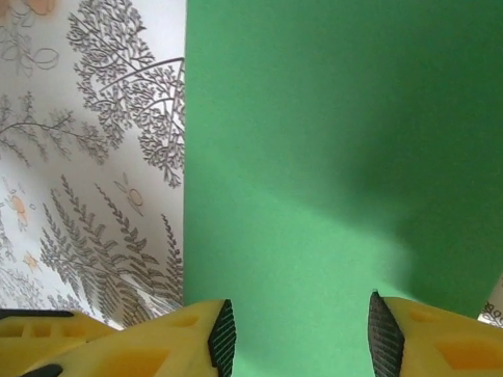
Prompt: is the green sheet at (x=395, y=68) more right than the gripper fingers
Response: Yes.

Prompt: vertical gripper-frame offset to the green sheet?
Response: Up 5.3 cm.

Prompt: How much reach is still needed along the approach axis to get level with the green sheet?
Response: 1.7 cm.

